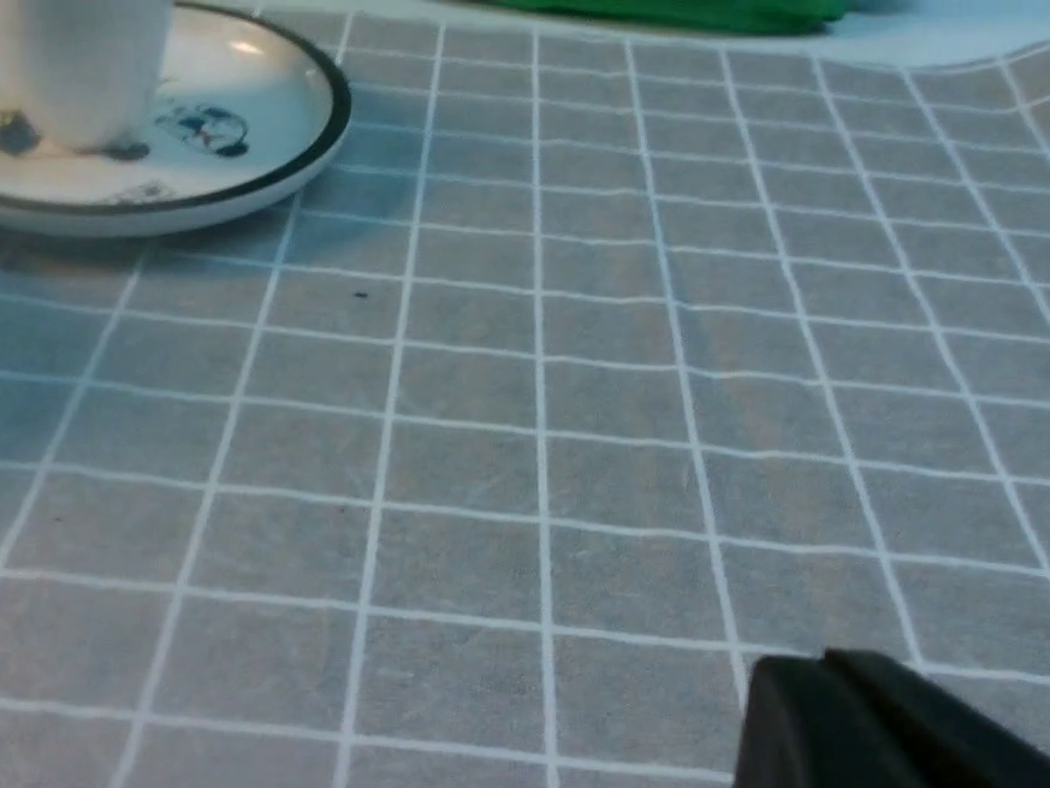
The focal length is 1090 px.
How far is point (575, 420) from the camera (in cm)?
35.2
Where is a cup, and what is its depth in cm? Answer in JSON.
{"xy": [78, 49], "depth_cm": 40.0}
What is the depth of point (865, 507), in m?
0.333
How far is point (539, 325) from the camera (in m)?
0.390
